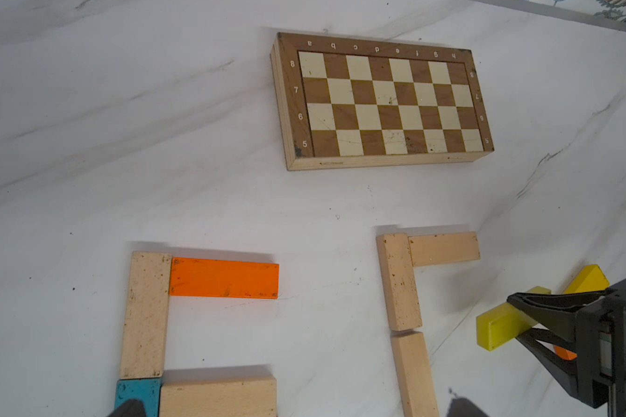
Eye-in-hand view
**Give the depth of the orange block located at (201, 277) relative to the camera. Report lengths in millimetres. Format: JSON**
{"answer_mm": 258}

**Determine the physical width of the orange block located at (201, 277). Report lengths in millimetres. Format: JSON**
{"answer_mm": 28}

